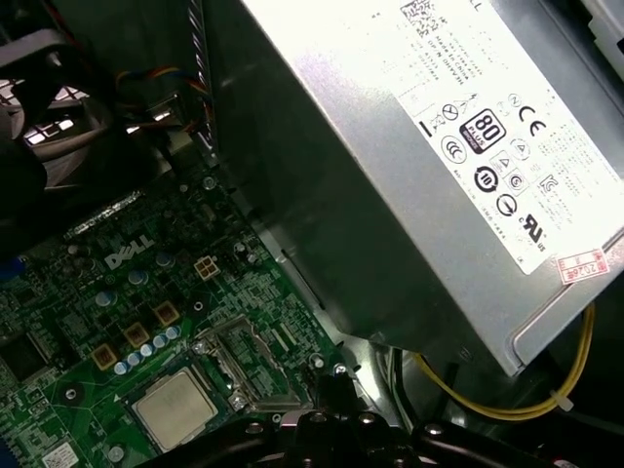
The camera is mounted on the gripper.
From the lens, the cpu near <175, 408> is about 7.8 inches away.
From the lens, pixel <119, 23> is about 5.1 inches away.
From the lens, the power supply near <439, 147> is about 3.8 inches away.
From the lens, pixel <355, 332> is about 7.9 inches away.
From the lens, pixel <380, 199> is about 3.6 inches away.
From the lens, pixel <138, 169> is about 6.2 inches away.
